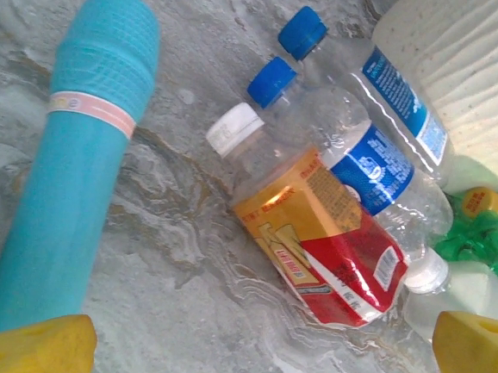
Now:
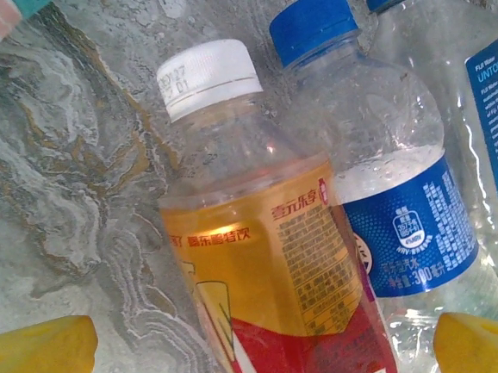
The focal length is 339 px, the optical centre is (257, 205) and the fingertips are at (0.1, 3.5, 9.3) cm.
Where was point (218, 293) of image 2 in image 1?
[288, 231]
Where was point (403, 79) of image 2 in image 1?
[333, 91]
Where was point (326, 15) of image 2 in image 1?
[278, 72]
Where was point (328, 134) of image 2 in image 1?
[306, 134]
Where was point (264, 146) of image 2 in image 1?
[277, 150]
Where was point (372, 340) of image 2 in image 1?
[378, 232]
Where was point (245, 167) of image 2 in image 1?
[271, 165]
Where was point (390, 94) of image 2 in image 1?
[330, 101]
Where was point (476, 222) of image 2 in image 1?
[408, 155]
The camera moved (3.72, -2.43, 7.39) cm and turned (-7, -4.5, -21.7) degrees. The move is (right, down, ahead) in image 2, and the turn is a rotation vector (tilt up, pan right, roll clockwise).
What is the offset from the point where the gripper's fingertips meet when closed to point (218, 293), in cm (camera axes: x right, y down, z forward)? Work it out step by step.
Match in image 1: (288, 231)
Lens distortion: small
Corrected for the turn = (288, 231) rotated by (7, 4.5, 21.7) degrees = (310, 205)
Parallax in x = 310 − 218 = 92 px
Pixels from centre = 310 − 257 = 53 px
Depth = (focal length × move right − pixels from centre × move ahead) / parallax = (339 × 3.72 − 53 × 7.39) / 92 = (1261.08 − 391.67) / 92 = 869.41 / 92 = 9.5 cm
Right of the camera = (x − centre x) × depth / focal length = (218 − 257) × 9.5 / 339 = -1.1 cm
Down from the camera = (y − centre y) × depth / focal length = (293 − 205) × 9.5 / 339 = 2.5 cm
From the fingertips = (right, down, depth) − fingertips = (-1.1, 2.5, 9.5) − (0.1, 3.5, 9.3) = (-1.2, -1.0, 0.2) cm
Between the fingers? maybe
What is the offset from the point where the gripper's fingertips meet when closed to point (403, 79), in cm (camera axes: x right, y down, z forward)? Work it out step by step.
Match in image 1: (333, 91)
Lens distortion: small
Corrected for the turn = (333, 91) rotated by (7, 4.5, 21.7) degrees = (413, 85)
Parallax in x = 413 − 403 = 10 px
Pixels from centre = 413 − 257 = 156 px
Depth = (focal length × move right − pixels from centre × move ahead) / parallax = (339 × 3.72 − 156 × 7.39) / 10 = (1261.08 − 1152.84) / 10 = 108.24 / 10 = 10.8 cm
Right of the camera = (x − centre x) × depth / focal length = (403 − 257) × 10.8 / 339 = 4.7 cm
Down from the camera = (y − centre y) × depth / focal length = (79 − 205) × 10.8 / 339 = -4.0 cm
From the fingertips = (right, down, depth) − fingertips = (4.7, -4.0, 10.8) − (0.1, 3.5, 9.3) = (4.6, -7.5, 1.5) cm
Between the fingers? no
